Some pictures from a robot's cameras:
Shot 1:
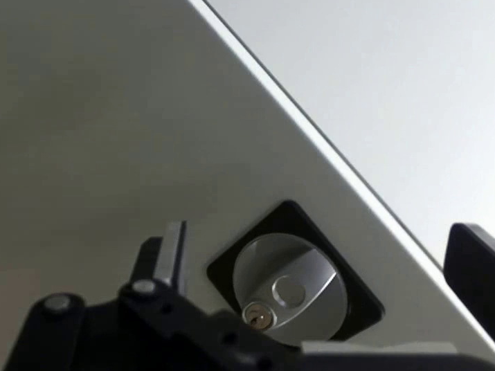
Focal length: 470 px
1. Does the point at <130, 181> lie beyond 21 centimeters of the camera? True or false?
true
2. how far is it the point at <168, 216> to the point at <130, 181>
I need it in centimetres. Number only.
3.9
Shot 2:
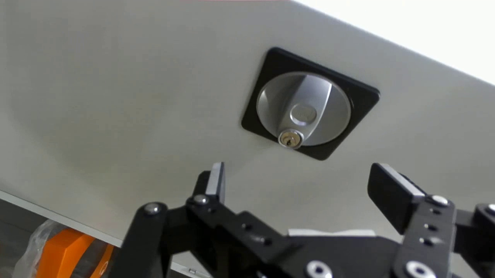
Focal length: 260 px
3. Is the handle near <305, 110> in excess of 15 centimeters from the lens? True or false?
true
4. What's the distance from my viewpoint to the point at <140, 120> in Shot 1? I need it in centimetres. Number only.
31.3
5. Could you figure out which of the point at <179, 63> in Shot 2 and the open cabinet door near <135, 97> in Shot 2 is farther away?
open cabinet door near <135, 97> in Shot 2
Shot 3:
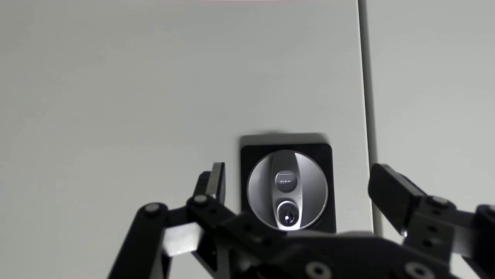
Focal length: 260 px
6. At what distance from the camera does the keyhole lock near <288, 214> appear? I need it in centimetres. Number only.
23.3
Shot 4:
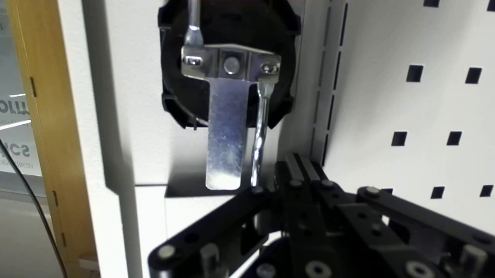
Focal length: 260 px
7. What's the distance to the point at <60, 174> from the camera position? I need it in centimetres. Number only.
158.9
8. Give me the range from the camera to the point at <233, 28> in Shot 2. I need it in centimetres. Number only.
19.9
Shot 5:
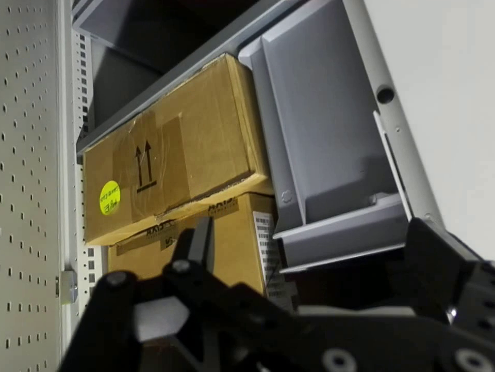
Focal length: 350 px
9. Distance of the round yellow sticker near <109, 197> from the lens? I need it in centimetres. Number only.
63.4
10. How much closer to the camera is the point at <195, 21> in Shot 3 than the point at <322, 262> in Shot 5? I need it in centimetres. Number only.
9.7
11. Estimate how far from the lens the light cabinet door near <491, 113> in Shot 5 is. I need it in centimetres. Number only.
26.0
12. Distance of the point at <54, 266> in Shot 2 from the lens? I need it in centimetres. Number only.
62.3
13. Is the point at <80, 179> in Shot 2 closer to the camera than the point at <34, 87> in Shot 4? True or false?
true
